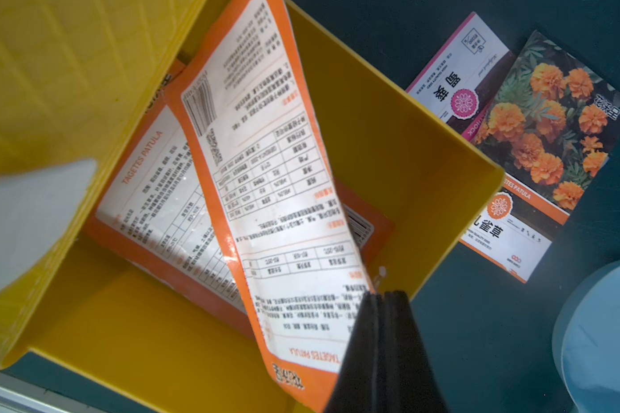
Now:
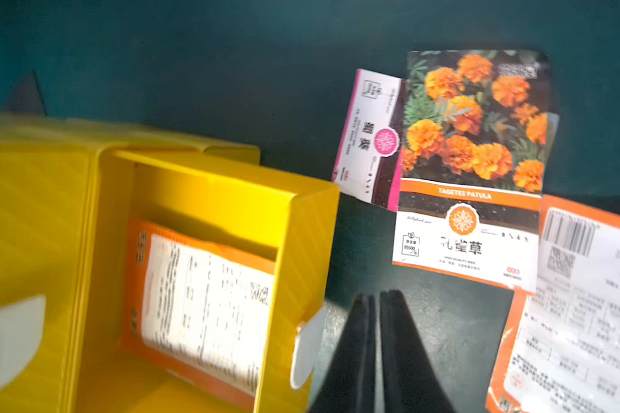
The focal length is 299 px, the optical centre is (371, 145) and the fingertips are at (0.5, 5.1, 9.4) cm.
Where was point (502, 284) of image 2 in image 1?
[502, 266]
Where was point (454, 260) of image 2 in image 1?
[474, 234]
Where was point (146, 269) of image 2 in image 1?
[152, 123]
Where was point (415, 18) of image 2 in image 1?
out of view
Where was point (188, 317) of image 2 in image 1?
[195, 207]
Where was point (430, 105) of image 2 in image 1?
[526, 95]
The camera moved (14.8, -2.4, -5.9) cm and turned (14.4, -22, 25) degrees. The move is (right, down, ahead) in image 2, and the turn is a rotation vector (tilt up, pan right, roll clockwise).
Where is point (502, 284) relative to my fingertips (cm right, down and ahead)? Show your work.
In image 1: (502, 266)
Lens distortion: small
Without the rotation = (502, 266) rotated by (-14.4, 22, -25) degrees = (805, 291)
Disparity in x = 805 − 502 = 303 px
Pixels from centre = 805 − 371 = 434 px
Depth = (focal length × move right − pixels from centre × move ahead) ÷ disparity = (299 × 14.8 − 434 × (-5.9)) ÷ 303 = (4425.2 − (-2560.6)) ÷ 303 = 6985.8 ÷ 303 = 23.1 cm
Right of the camera ≈ 10.1 cm
Down from the camera ≈ 10.0 cm
Offset = (right, down, depth) − fingertips = (10.1, 10.0, 23.1) − (0.5, 5.1, 9.4) = (9.6, 4.9, 13.7) cm
Would closing now pinch that exact spot? no
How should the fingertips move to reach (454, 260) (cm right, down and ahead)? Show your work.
In image 1: (474, 234)
Lens distortion: small
Without the rotation = (474, 234) rotated by (-14.4, 22, -25) degrees = (717, 256)
Disparity in x = 717 − 454 = 263 px
Pixels from centre = 717 − 371 = 346 px
Depth = (focal length × move right − pixels from centre × move ahead) ÷ disparity = (299 × 14.8 − 346 × (-5.9)) ÷ 263 = (4425.2 − (-2041.4)) ÷ 263 = 6466.6 ÷ 263 = 24.6 cm
Right of the camera ≈ 6.8 cm
Down from the camera ≈ 8.8 cm
Offset = (right, down, depth) − fingertips = (6.8, 8.8, 24.6) − (0.5, 5.1, 9.4) = (6.3, 3.7, 15.2) cm
Would closing now pinch that exact spot? no
